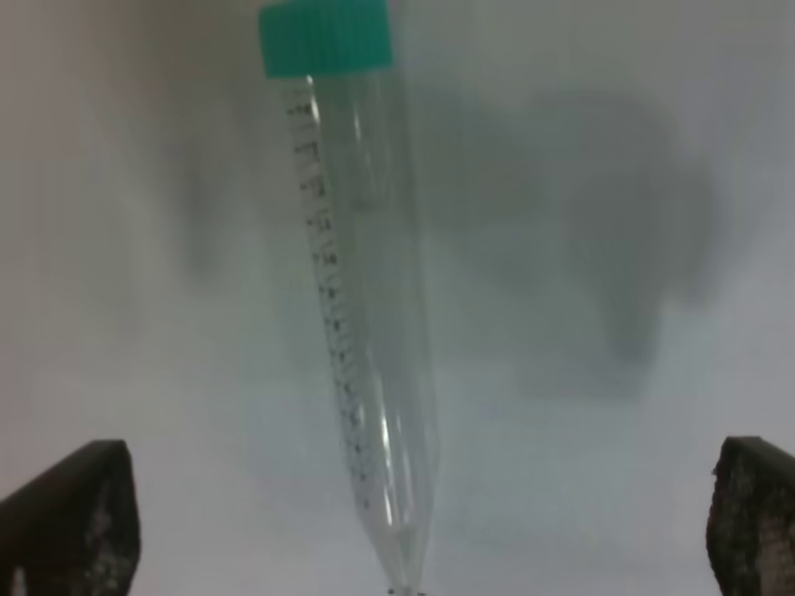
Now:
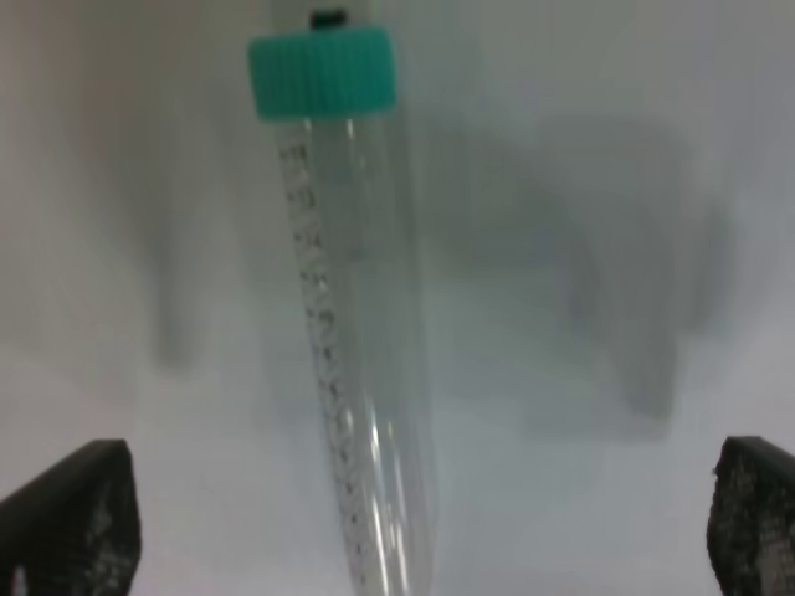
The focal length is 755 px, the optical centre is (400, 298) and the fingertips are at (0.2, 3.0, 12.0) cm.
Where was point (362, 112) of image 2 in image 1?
[360, 70]
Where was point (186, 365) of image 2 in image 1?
[200, 303]
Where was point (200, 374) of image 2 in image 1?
[213, 314]
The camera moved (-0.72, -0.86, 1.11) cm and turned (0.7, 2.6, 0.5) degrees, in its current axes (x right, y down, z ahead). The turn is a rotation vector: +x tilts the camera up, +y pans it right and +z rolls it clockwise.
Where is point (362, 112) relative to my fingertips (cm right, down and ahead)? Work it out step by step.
Same point in image 1: (360, 70)
Lens distortion: small
Without the rotation = (360, 70) rotated by (-0.7, -2.6, -0.5) degrees = (324, 80)
Parallax in x = 324 - 362 = -38 px
Pixels from centre = 324 - 400 = -76 px
Depth = (focal length × move right - pixels from centre × move ahead) / parallax = (755 × (-0.72) - (-76) × 1.11) / (-38) = (-543.6 - (-84.36)) / (-38) = -459.24 / (-38) = 12.1 cm
Right of the camera = (x - centre x) × depth / focal length = (362 - 400) × 12.1 / 755 = -0.6 cm
Down from the camera = (y - centre y) × depth / focal length = (112 - 298) × 12.1 / 755 = -3.0 cm
From the fingertips = (right, down, depth) - fingertips = (-0.6, -3.0, 12.1) - (0.2, 3.0, 12.0) = (-0.8, -6.0, 0.1) cm
Would closing now pinch that exact spot? no
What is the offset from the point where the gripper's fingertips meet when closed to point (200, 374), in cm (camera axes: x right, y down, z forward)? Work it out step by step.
Same point in image 1: (213, 314)
Lens distortion: small
Without the rotation = (213, 314) rotated by (-0.7, -2.6, -0.5) degrees = (176, 325)
Parallax in y = 325 - 374 = -49 px
Pixels from centre = 325 - 298 = 27 px
Depth = (focal length × move down - pixels from centre × move ahead) / parallax = (755 × (-0.86) - 27 × 1.11) / (-49) = (-649.3 - 29.97) / (-49) = -679.27 / (-49) = 13.9 cm
Right of the camera = (x - centre x) × depth / focal length = (200 - 400) × 13.9 / 755 = -3.7 cm
Down from the camera = (y - centre y) × depth / focal length = (374 - 298) × 13.9 / 755 = 1.4 cm
From the fingertips = (right, down, depth) - fingertips = (-3.7, 1.4, 13.9) - (0.2, 3.0, 12.0) = (-3.9, -1.6, 1.9) cm
Would closing now pinch that exact spot? no
